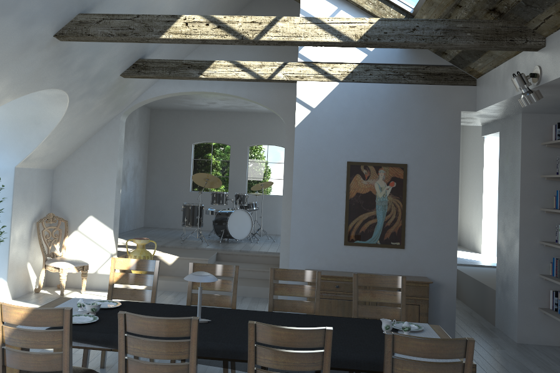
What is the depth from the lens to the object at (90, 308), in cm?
410.1
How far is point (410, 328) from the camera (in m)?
4.128
